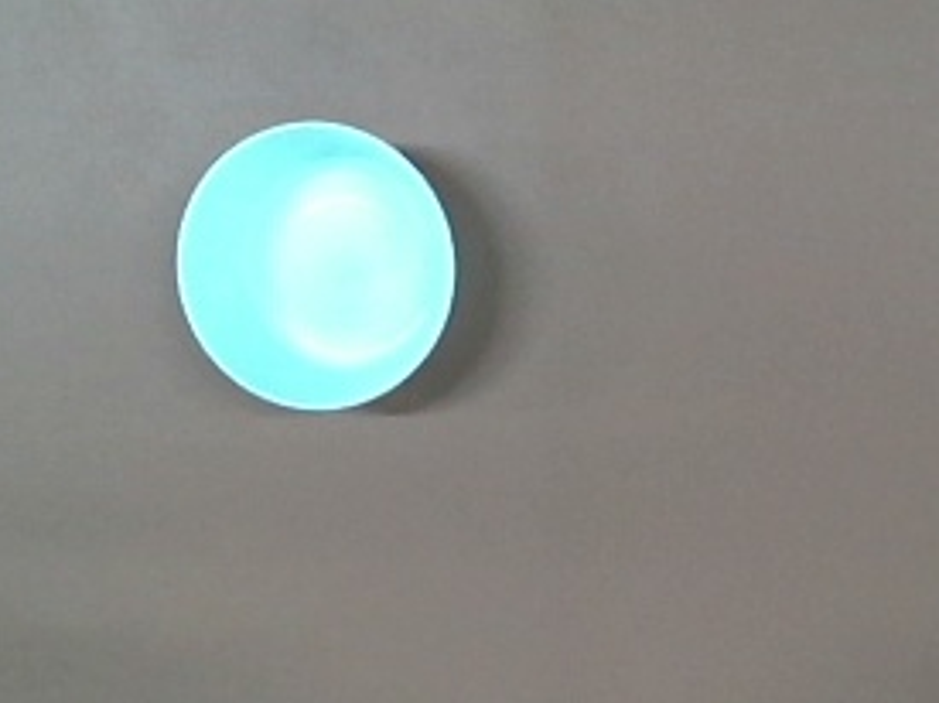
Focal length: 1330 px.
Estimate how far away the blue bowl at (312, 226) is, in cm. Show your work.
Real size ≈ 12.2 cm
Edges: (317, 124), (317, 407)
Apparent size = 407 - 124 = 283 px
Depth = focal length · real size / apparent size = 1330 · 12.2 / 283 = 57.3 cm
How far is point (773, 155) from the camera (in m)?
0.565
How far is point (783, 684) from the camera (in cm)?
59.3
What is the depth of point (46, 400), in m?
0.623
